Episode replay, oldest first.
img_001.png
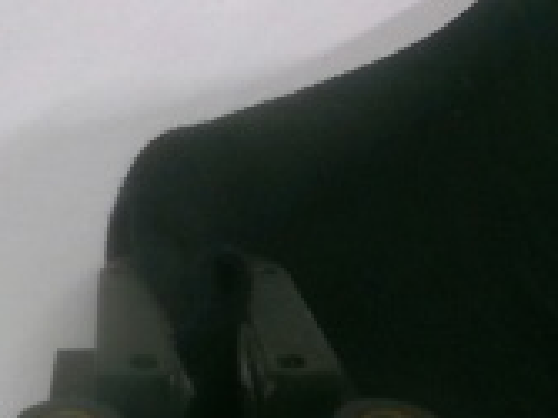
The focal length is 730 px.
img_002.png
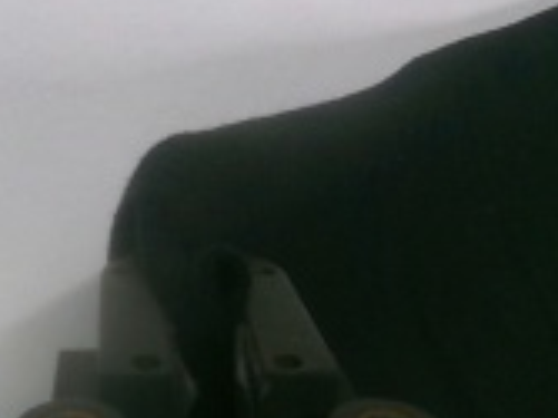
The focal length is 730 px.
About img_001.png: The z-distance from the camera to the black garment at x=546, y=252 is 0.182 meters.
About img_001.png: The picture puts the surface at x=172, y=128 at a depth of 0.160 meters.
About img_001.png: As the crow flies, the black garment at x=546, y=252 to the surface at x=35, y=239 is 0.116 meters.
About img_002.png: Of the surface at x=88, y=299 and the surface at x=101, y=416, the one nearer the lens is the surface at x=101, y=416.
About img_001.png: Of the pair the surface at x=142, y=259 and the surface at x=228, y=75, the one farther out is the surface at x=228, y=75.
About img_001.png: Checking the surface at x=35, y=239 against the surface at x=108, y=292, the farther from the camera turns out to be the surface at x=35, y=239.
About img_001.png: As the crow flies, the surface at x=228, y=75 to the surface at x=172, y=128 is 0.023 meters.
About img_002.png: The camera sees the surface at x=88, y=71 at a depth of 0.208 meters.
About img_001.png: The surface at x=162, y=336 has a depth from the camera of 0.088 meters.
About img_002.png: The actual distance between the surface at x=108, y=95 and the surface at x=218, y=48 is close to 0.040 meters.
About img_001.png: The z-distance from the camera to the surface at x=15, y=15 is 0.159 meters.
